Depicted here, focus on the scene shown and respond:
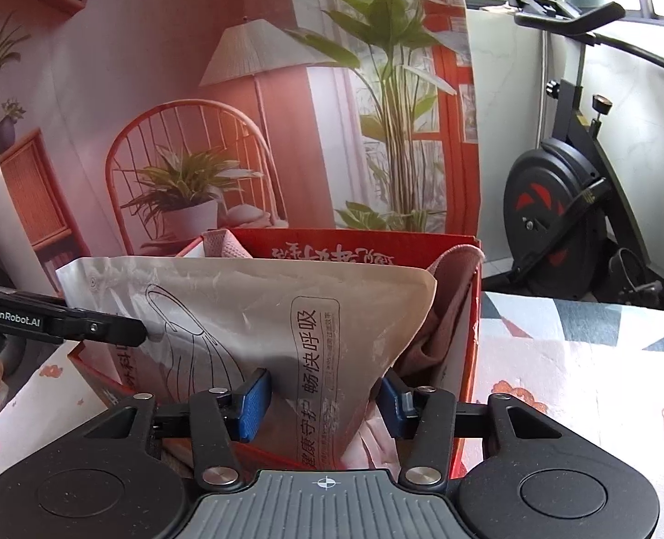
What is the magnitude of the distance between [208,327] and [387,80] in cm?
69.5

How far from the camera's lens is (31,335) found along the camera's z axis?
133 mm

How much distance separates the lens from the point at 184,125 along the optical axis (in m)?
0.656

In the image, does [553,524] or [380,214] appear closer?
[553,524]

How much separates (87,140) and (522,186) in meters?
1.223

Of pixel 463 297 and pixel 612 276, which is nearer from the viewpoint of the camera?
pixel 463 297

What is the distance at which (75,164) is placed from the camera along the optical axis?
25.13 inches

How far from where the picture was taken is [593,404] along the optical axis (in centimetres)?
24.1

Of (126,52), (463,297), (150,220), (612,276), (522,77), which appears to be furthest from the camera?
(522,77)

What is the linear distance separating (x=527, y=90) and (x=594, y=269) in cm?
70.0

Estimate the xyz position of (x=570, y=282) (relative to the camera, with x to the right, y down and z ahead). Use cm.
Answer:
(68.5, 2.5, 82.0)

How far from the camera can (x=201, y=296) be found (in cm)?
15.7

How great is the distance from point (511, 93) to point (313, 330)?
125.6 centimetres

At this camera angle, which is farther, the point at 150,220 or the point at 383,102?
the point at 150,220

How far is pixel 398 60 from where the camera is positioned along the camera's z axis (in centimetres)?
64.2

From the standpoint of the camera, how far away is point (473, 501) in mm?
46

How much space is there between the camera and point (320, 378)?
133mm

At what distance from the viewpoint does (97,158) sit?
647 mm

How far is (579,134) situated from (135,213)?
1.126 m

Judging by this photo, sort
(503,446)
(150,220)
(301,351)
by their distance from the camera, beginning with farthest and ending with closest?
(150,220) > (301,351) > (503,446)

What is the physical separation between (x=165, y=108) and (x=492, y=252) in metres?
1.209

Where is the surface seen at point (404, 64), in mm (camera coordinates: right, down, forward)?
(159, -450, 647)

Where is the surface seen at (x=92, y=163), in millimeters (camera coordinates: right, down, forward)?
(-565, -266, 650)
